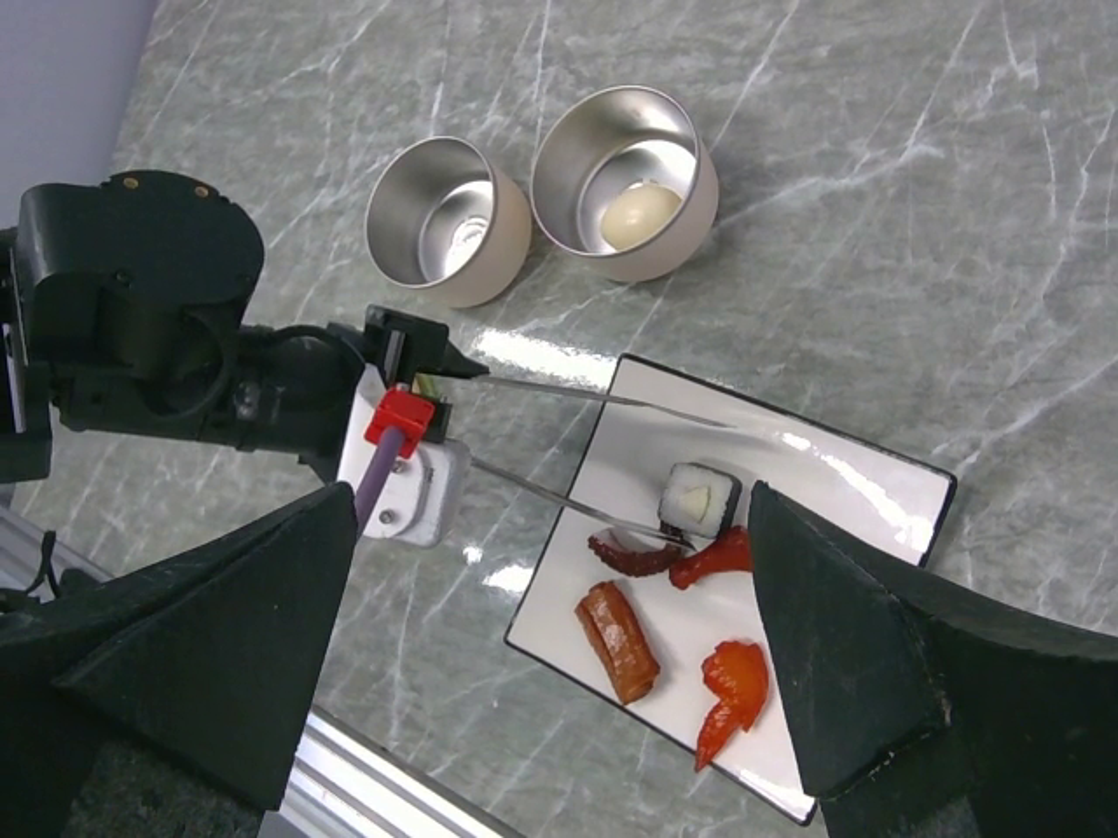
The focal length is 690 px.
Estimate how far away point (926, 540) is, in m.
0.376
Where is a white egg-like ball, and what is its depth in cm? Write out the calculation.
Pixel: (638, 213)
Opposite edges: (608, 243), (663, 187)
Size in the image = √((663 − 608)² + (243 − 187)²) = 78 px
True size ≈ 5.1 cm
Depth = focal length × true size ÷ size in the image = 690 × 5.1 ÷ 78 = 45.1 cm
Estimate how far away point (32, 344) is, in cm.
22.9
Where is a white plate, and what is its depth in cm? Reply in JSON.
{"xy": [886, 498], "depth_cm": 38.8}
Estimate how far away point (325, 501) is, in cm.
13.3
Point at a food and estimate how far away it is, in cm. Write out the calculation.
Pixel: (607, 618)
Opposite edges: (592, 588), (645, 693)
Size in the image = √((645 − 592)² + (693 − 588)²) = 118 px
True size ≈ 7.1 cm
Depth = focal length × true size ÷ size in the image = 690 × 7.1 ÷ 118 = 41.5 cm
